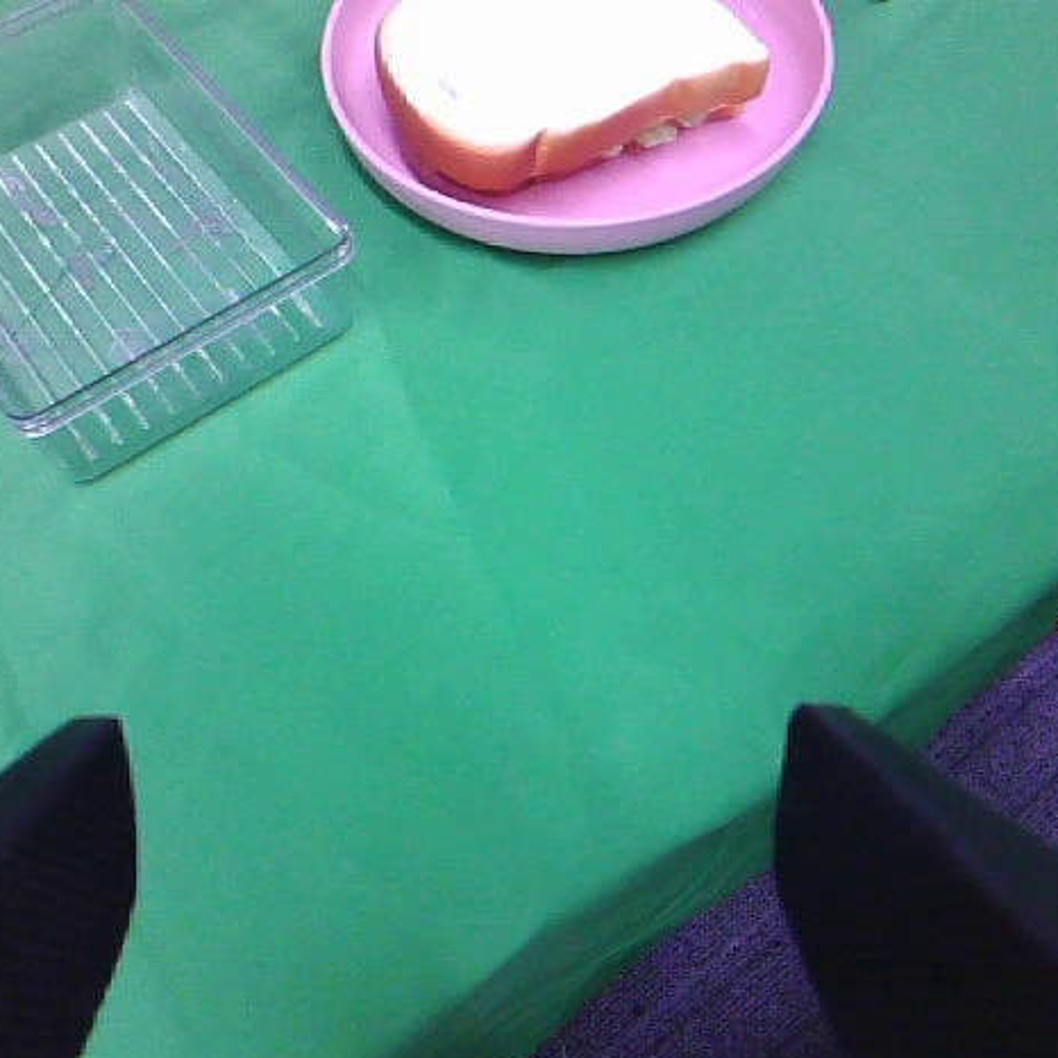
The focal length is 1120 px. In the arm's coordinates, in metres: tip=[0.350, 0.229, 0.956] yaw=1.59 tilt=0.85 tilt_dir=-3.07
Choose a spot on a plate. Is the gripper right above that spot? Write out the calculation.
Plate: pixel (641, 198)
Spot straight below the gripper: (474, 974)
Gap right in the picture ≈ 0.069 m
Gap up in the picture ≈ 0.291 m
Picture right, in the arm's axes = (cos(yaw), sin(yaw)) = (cos(1.59), sin(1.59)) = (-0.019, 1.000)
Picture up, in the arm's axes = (-sin(yaw), cos(yaw)) = (-1.000, -0.019)
Move = gap right * picture right + gap up * picture up = 0.069 * (-0.019, 1.000) + 0.291 * (-1.000, -0.019) = (-0.292, 0.063) m
Goal = tip + move = (0.350, 0.229) + (-0.292, 0.063) = (0.058, 0.292) m
Length of the move = sqrt((-0.292)^2 + 0.063^2) = 0.299 m
Lined up (within 0.02 m)? 0.299 >= 0.02, so no
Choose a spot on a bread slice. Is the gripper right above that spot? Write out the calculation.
Bread slice: pixel (509, 91)
Spot straight below the gripper: (474, 974)
Gap right in the picture ≈ 0.015 m
Gap up in the picture ≈ 0.325 m
Picture right, in the arm's axes = (cos(yaw), sin(yaw)) = (cos(1.59), sin(1.59)) = (-0.019, 1.000)
Picture up, in the arm's axes = (-sin(yaw), cos(yaw)) = (-1.000, -0.019)
Move = gap right * picture right + gap up * picture up = 0.015 * (-0.019, 1.000) + 0.325 * (-1.000, -0.019) = (-0.325, 0.009) m
Goal = tip + move = (0.350, 0.229) + (-0.325, 0.009) = (0.025, 0.238) m
Length of the move = sqrt((-0.325)^2 + 0.009^2) = 0.325 m
Lined up (within 0.02 m)? 0.325 >= 0.02, so no
